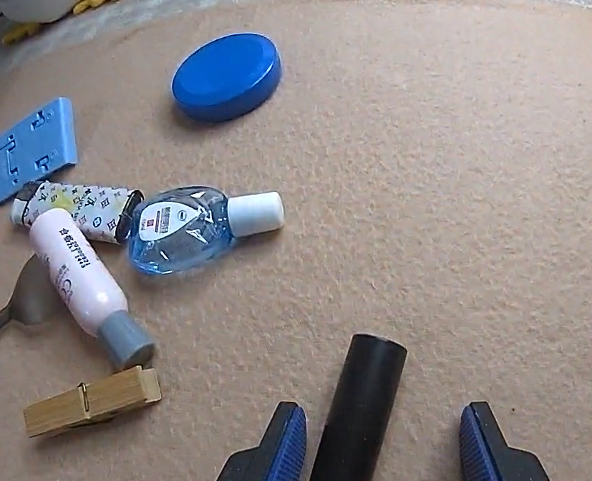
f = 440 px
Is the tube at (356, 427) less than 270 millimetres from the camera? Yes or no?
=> Yes.
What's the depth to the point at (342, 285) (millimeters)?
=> 141 millimetres.
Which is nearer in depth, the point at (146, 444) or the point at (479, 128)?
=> The point at (146, 444).
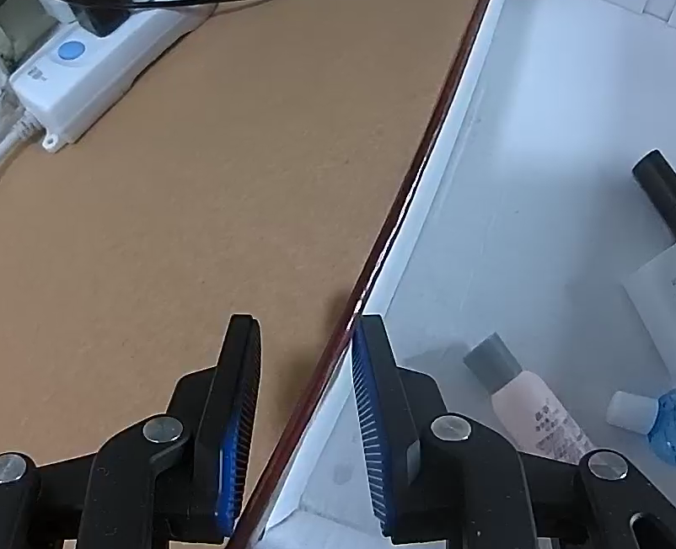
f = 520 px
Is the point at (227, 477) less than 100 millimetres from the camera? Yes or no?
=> Yes.
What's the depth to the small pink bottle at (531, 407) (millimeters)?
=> 162 millimetres.
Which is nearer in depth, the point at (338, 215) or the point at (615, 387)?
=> The point at (615, 387).
